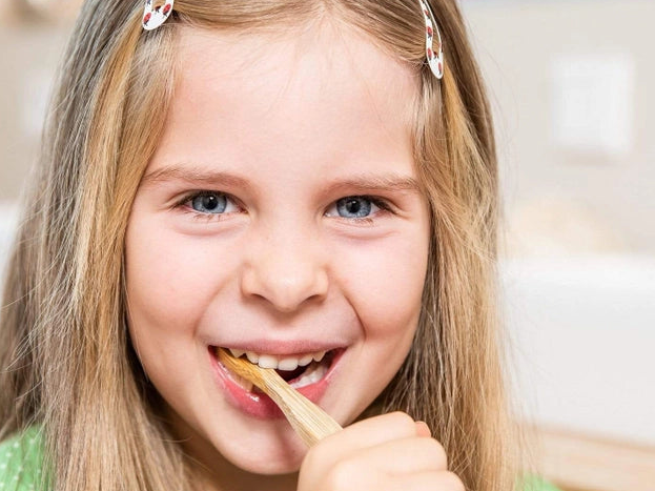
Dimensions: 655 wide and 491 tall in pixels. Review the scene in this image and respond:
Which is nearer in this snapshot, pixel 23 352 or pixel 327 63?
pixel 327 63

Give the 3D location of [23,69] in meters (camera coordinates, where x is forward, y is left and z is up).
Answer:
(2.15, 0.49, 0.28)

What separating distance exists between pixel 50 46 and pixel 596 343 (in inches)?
51.3

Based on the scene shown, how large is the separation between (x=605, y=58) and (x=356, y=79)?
782 mm

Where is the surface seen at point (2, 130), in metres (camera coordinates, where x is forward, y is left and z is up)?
(2.20, 0.54, 0.19)

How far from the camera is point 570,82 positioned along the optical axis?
1454 mm

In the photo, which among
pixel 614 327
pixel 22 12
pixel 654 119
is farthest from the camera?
pixel 22 12

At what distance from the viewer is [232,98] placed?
69 centimetres

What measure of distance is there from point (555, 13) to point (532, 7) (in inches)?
1.2

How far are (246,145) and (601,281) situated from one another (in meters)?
0.49

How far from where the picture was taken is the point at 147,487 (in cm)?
78

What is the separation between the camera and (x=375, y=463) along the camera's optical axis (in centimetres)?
61

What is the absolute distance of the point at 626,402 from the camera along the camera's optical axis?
39.5 inches

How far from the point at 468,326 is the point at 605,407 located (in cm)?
25

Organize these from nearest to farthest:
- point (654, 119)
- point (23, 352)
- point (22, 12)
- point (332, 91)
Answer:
1. point (332, 91)
2. point (23, 352)
3. point (654, 119)
4. point (22, 12)

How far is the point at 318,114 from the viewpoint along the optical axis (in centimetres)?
69

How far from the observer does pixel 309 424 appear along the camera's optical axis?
0.67 metres

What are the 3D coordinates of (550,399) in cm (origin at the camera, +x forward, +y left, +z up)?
(105, -17, -12)

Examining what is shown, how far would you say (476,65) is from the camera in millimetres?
815

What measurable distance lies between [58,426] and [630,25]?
0.86 metres

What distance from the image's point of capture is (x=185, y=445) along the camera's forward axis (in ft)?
2.70

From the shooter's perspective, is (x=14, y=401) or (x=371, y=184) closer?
(x=371, y=184)

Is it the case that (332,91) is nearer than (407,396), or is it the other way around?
(332,91)
